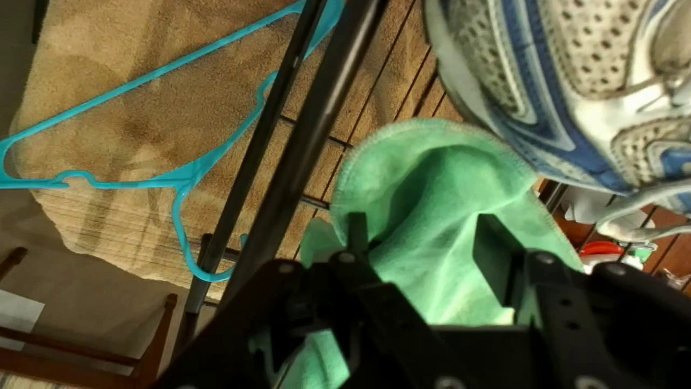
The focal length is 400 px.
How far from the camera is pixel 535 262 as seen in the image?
0.122 m

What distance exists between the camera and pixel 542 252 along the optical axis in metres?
0.128

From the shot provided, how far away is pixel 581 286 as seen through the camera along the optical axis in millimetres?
119

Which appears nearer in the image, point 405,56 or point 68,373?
point 405,56

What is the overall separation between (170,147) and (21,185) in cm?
14.2

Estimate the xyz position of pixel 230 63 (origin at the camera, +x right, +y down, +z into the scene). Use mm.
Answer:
(-128, -143, 429)

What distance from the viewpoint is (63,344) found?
133.1 cm

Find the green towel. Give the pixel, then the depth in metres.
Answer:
[459, 184], 0.163 metres

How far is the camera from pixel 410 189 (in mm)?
171

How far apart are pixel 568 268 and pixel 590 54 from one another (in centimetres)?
6.3

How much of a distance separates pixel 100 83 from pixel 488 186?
41.6cm

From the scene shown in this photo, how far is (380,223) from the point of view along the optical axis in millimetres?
173

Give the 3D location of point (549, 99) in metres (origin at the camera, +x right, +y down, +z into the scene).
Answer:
(0.061, -0.029, 0.121)

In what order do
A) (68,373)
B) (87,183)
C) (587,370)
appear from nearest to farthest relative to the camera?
(587,370) → (87,183) → (68,373)

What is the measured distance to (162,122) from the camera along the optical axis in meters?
0.438

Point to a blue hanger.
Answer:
[191, 173]

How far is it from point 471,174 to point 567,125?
0.145 ft

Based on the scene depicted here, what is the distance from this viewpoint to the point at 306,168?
15.7cm

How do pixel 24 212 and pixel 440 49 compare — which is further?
pixel 24 212
